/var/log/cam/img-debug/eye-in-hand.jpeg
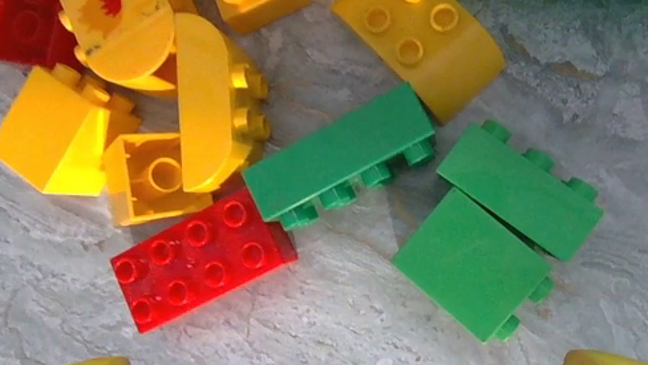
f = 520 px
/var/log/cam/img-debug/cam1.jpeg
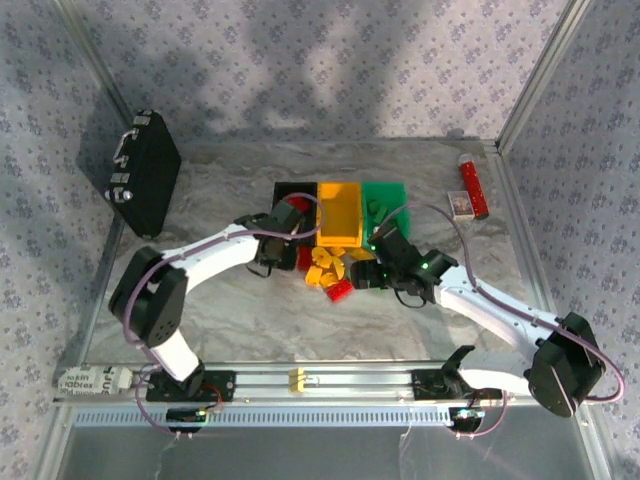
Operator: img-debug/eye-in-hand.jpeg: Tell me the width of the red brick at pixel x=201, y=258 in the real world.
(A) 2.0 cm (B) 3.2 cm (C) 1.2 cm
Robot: (B)
